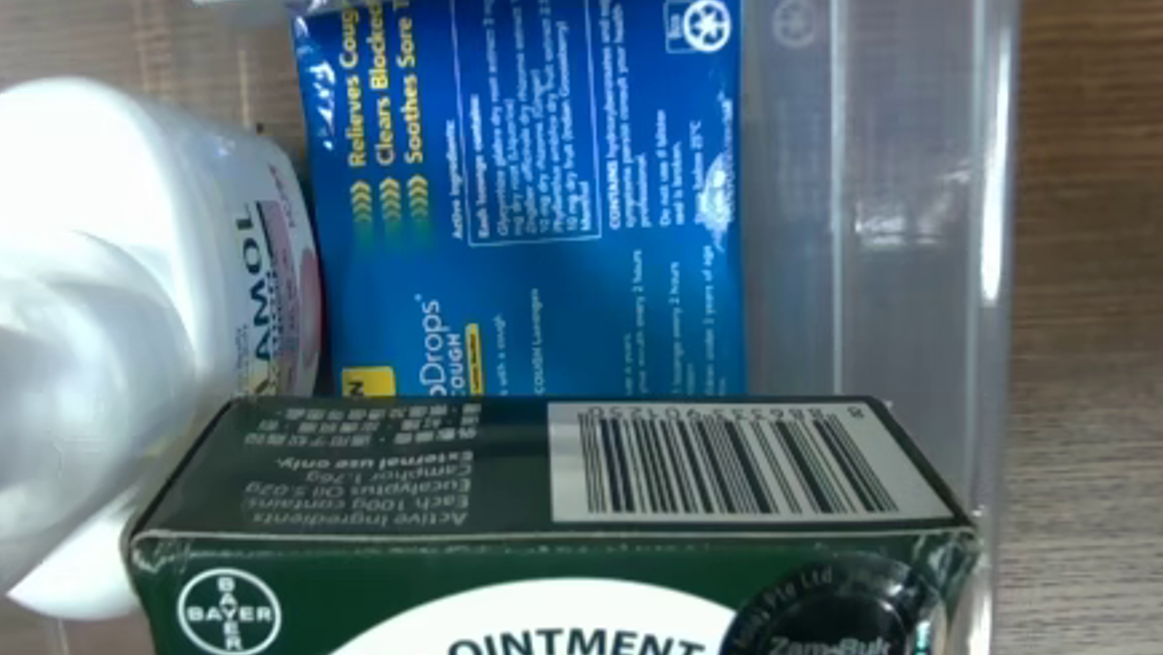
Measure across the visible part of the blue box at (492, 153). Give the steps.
Real size ≈ 7.6 cm
Opposite edges: (312, 155), (737, 152)
Size in pixels = sqrt((737 - 312)^2 + (155 - 152)^2) = 425 px
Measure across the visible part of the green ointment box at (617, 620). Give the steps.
Real size ≈ 6.0 cm
Opposite edges: (151, 620), (945, 620)
Size in pixels = 945 - 151 = 794 px
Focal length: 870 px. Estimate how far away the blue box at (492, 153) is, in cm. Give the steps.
Distance = focal length * real size / size in pixels = 870 * 7.6 / 425 = 15.6 cm
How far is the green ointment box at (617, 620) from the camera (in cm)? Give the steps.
Distance = focal length * real size / size in pixels = 870 * 6.0 / 794 = 6.6 cm
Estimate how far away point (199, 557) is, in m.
0.062
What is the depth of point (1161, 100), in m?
0.199
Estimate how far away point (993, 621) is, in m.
0.216
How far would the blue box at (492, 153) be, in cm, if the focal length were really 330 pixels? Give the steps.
Distance = focal length * real size / size in pixels = 330 * 7.6 / 425 = 5.9 cm
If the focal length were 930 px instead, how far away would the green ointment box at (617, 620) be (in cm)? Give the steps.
Distance = focal length * real size / size in pixels = 930 * 6.0 / 794 = 7.0 cm
